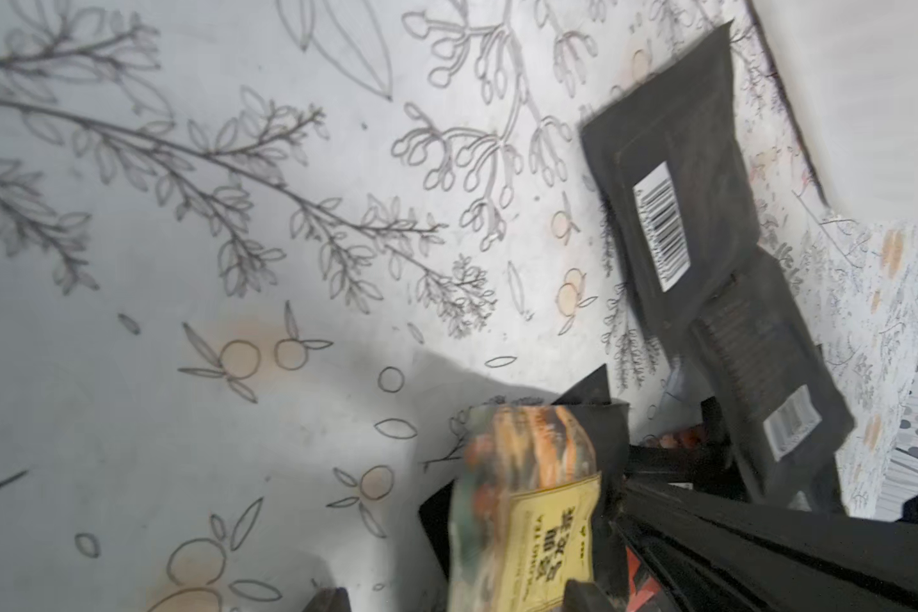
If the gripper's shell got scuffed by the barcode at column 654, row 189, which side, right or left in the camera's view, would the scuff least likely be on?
left
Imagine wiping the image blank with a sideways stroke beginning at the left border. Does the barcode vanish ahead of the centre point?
no
